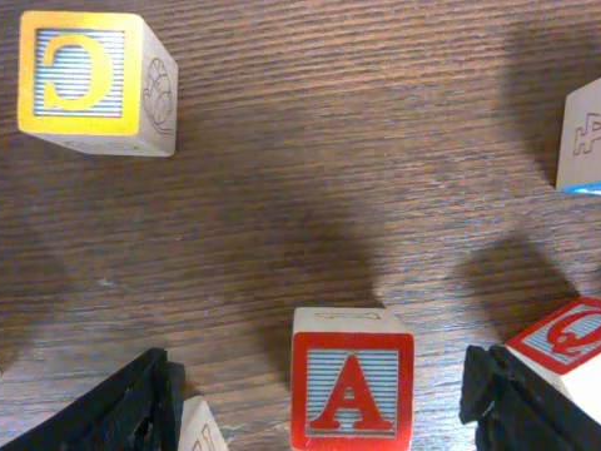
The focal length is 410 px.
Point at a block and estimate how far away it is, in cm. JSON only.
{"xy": [99, 69], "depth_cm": 10.4}
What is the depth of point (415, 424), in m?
0.132
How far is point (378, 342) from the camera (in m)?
0.101
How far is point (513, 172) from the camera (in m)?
0.134
